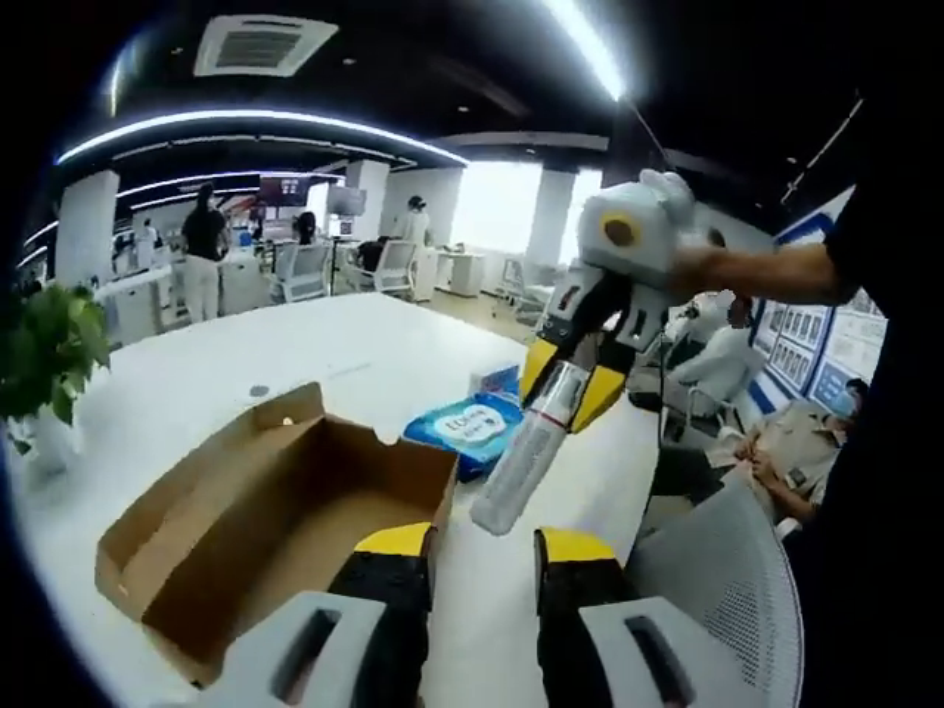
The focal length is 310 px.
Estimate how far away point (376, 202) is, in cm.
446.5
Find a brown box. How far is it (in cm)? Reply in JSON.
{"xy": [254, 522], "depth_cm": 19.3}
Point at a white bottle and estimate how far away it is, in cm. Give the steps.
Location: (528, 456)
Endpoints: (514, 438), (552, 460)
Size in the image = √((552 - 514)² + (460 - 438)²) = 44 px
Actual size ≈ 2.8 cm
Depth = focal length · actual size / size in the image = 310 · 2.8 / 44 = 19.7 cm
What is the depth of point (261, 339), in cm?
60.4
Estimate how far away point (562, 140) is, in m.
2.904
